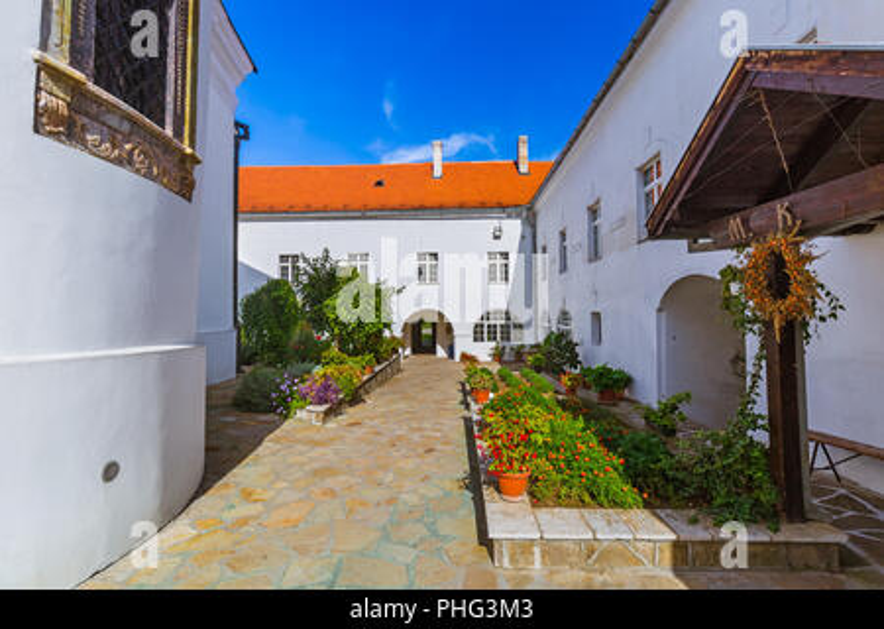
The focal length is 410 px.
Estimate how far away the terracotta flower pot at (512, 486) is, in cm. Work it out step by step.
Endpoints: (497, 485), (528, 485)
True span ≈ 27.7 cm
Apparent span = 528 - 497 = 31 px
Distance from the camera = focal length · true span / apparent span = 410 · 27.7 / 31 = 366.4 cm
